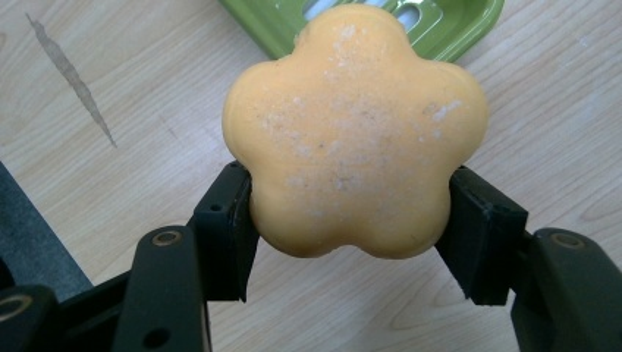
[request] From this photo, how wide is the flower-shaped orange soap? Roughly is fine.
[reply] 2 inches
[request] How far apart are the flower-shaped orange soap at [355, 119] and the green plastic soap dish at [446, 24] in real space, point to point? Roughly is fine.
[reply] 5 inches
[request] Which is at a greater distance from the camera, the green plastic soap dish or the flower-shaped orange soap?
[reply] The green plastic soap dish
